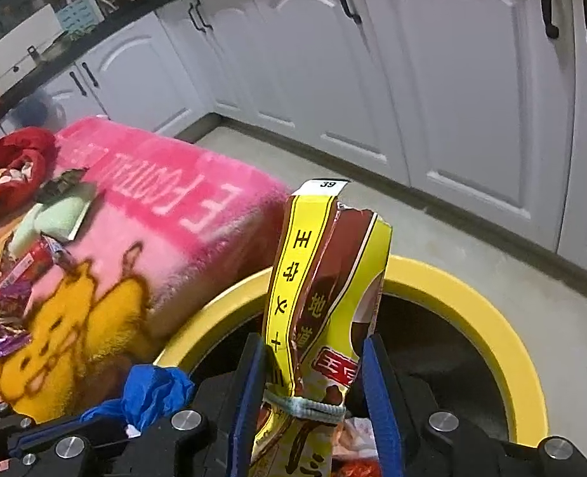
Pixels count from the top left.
Question: Which one is closer up, pixel (237, 329) or pixel (187, 18)? Format: JSON
Answer: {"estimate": "pixel (237, 329)"}

Question: Is pixel (264, 444) nearer the camera than pixel (84, 24), or is it the reverse? Format: JSON
Answer: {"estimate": "pixel (264, 444)"}

Question: Would you say pixel (65, 187) is behind pixel (559, 243), depth-wise, from the camera's view? Format: JSON
Answer: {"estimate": false}

Question: Depth estimate for pixel (16, 206), please. [millimetres] Format: JSON
Answer: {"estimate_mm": 542}

Question: How far does pixel (65, 187) sit from pixel (187, 18) in millimetres? Format: JSON
Answer: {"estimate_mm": 1180}

